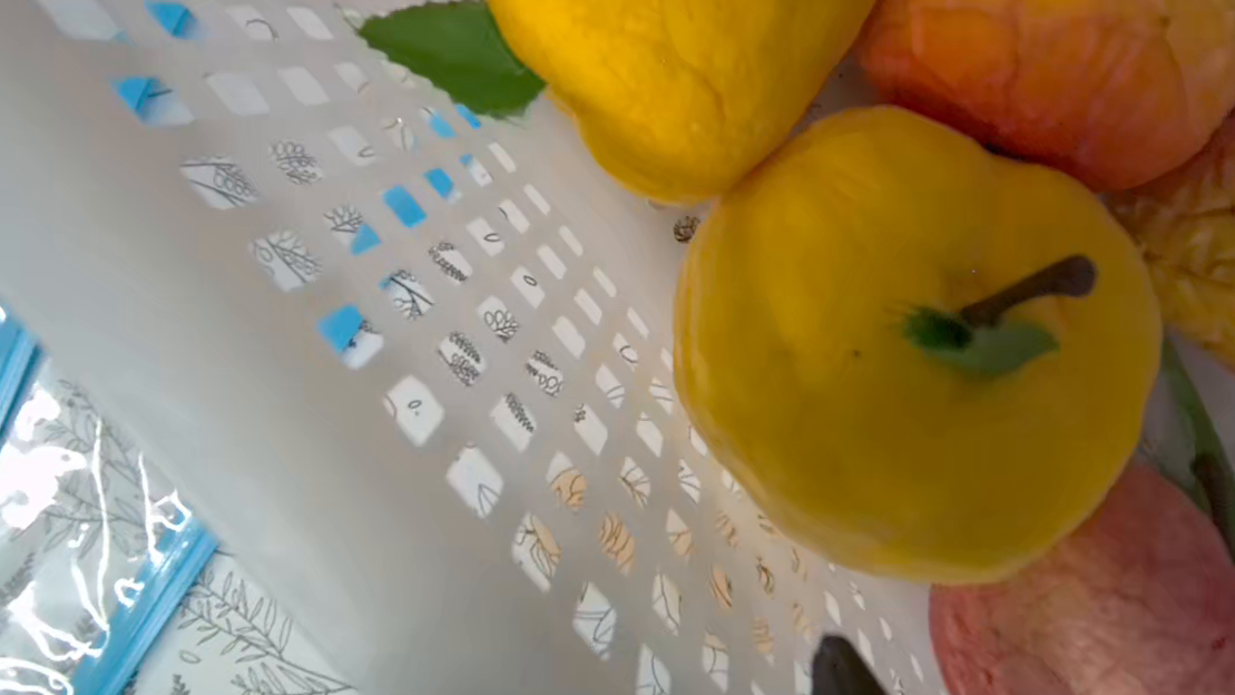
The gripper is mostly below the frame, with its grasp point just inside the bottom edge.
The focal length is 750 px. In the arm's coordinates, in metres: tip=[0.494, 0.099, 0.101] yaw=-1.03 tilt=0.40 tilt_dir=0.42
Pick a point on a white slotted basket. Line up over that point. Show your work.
White slotted basket: pixel (636, 606)
Going straight down, the gripper lands at: (620, 452)
Offset right in the picture ≈ -0.001 m
Offset up in the picture ≈ 0.014 m (measured parallel to the ground, though from here the point appears below the landing spot)
Picture right, in the arm's axes = (cos(yaw), sin(yaw)) = (cos(-1.03), sin(-1.03)) = (0.515, -0.857)
Picture up, in the arm's axes = (-sin(yaw), cos(yaw)) = (0.857, 0.515)
Move = offset right × picture right + offset up × picture up = -0.001 × (0.515, -0.857) + 0.014 × (0.857, 0.515) = (0.011, 0.008) m
New position = tip + move = (0.494, 0.099) + (0.011, 0.008) = (0.505, 0.107) m
Distance to move = √(0.011² + 0.008²) = 0.014 m
Lined up before moving (within 0.02 m)? 0.014 < 0.02, so yes
